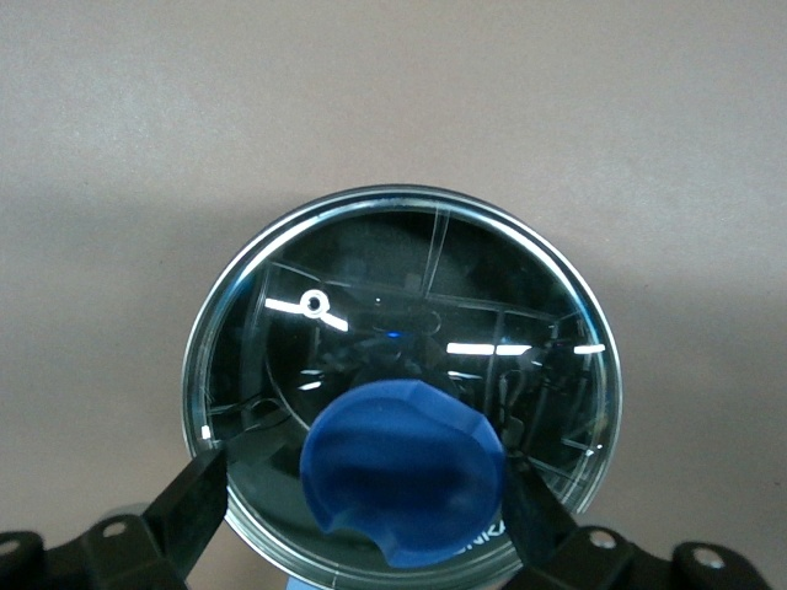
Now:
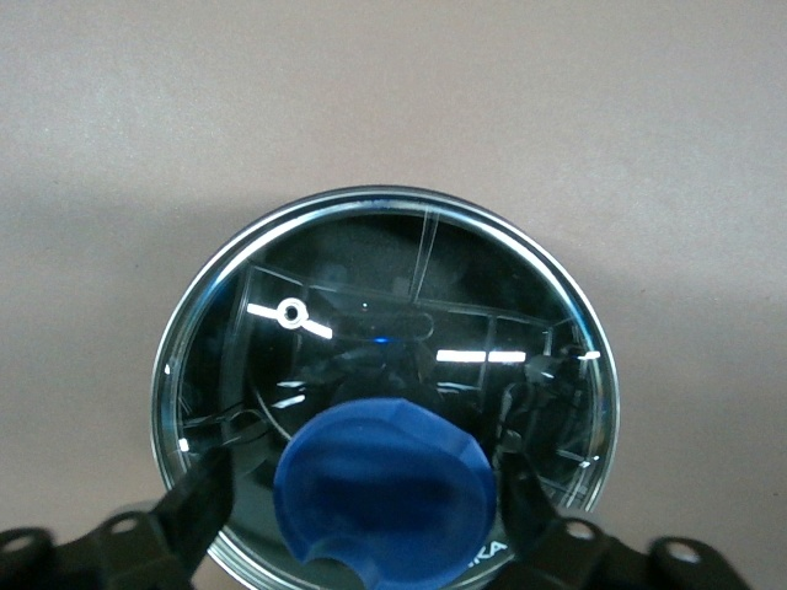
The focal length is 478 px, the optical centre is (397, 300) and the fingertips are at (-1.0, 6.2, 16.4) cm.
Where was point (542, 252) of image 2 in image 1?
[550, 248]
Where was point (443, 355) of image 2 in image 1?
[453, 348]
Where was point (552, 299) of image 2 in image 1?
[559, 293]
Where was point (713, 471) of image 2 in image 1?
[715, 461]
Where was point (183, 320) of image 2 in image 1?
[213, 311]
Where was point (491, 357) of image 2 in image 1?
[499, 349]
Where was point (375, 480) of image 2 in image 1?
[393, 456]
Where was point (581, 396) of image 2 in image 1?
[585, 387]
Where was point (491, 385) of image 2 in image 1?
[498, 374]
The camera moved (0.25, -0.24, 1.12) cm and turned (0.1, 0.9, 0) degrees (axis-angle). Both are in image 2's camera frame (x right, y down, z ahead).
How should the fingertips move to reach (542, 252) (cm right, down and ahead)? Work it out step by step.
In image 1: (550, 248)
Lens distortion: small
Without the rotation = (550, 248) rotated by (-0.1, -0.9, 0) degrees = (542, 249)
Parallax in y = 249 - 252 = -3 px, too small to triangulate
Estimated depth ~ 17.2 cm
Right of the camera = (x - centre x) * depth / focal length = (542 - 397) * 17.2 / 478 = 5.2 cm
Down from the camera = (y - centre y) * depth / focal length = (252 - 300) * 17.2 / 478 = -1.7 cm
Offset = (right, down, depth) - fingertips = (5.2, -1.7, 17.2) - (-1.0, 6.2, 16.4) = (6.2, -7.9, 0.8) cm
Between the fingers? no
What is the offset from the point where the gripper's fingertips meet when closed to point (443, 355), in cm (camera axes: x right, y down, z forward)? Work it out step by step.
In image 1: (453, 348)
Lens distortion: small
Without the rotation = (453, 348) rotated by (-0.1, -0.9, 0) degrees = (445, 349)
Parallax in y = 349 - 355 = -6 px, too small to triangulate
Estimated depth ~ 20.0 cm
Right of the camera = (x - centre x) * depth / focal length = (443 - 397) * 20.0 / 478 = 1.9 cm
Down from the camera = (y - centre y) * depth / focal length = (355 - 300) * 20.0 / 478 = 2.3 cm
Offset = (right, down, depth) - fingertips = (1.9, 2.3, 20.0) - (-1.0, 6.2, 16.4) = (2.9, -3.9, 3.6) cm
Between the fingers? no
